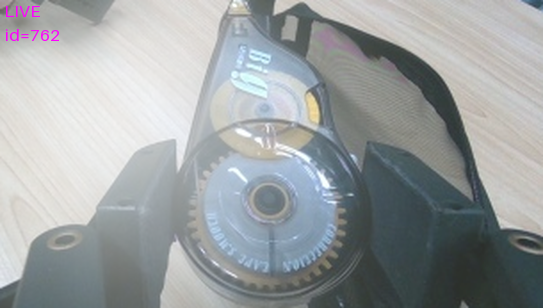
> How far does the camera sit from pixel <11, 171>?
roughly 203 mm
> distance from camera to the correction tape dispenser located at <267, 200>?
roughly 90 mm
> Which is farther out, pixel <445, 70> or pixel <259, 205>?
pixel <445, 70>
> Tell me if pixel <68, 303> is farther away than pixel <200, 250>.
no
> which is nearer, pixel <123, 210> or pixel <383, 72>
pixel <123, 210>
